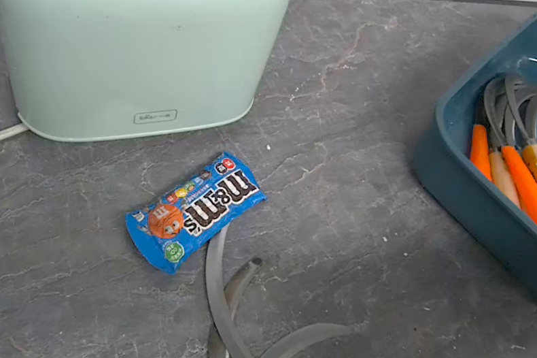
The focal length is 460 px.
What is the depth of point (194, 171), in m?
0.434
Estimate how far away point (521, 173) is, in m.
0.475
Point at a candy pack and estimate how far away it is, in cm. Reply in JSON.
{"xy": [170, 228], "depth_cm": 38.5}
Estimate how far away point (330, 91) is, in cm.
52.6
